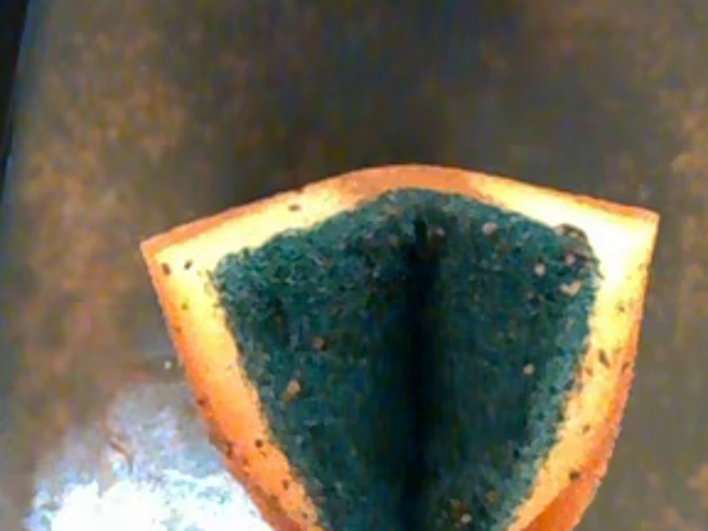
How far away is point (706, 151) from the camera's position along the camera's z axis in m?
0.175

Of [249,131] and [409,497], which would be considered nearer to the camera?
[409,497]

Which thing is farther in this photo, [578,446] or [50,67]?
[50,67]

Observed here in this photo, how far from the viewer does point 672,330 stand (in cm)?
17.8

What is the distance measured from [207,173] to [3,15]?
4.8 cm

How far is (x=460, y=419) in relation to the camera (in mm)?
82

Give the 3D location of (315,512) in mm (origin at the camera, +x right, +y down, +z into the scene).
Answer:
(-4, 24, 79)

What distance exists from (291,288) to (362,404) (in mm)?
14

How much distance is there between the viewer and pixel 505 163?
17.3 centimetres

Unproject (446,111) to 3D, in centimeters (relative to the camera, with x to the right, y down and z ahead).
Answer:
(2.0, -3.3, 17.2)

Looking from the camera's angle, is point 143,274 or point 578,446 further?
point 143,274

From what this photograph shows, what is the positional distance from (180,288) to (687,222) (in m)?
0.130

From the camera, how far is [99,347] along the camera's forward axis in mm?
172

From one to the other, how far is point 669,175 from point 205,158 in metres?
0.102

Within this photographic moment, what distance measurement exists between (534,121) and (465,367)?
0.103m

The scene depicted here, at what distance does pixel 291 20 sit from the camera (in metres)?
0.169

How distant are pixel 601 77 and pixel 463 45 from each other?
0.103 feet

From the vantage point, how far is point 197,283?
86mm

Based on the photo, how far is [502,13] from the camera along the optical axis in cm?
17.1

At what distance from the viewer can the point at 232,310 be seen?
8.5cm

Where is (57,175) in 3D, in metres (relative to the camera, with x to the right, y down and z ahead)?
(-0.060, -0.018, 0.169)
